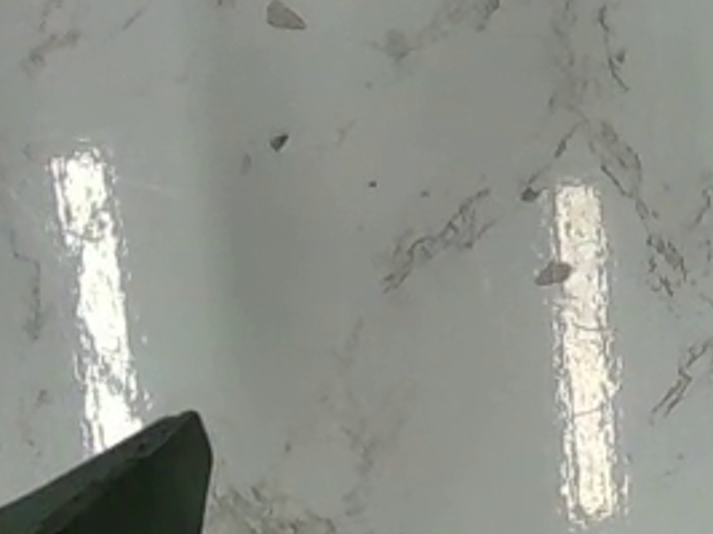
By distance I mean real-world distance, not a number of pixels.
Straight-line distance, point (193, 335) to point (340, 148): 6.6 cm.
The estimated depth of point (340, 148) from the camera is 29.5 cm.
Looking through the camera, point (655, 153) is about 30.2 cm away.
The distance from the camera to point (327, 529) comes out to 30.6 cm.
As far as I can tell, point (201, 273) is 29.6 cm from the camera.
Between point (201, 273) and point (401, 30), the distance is 8.7 cm.
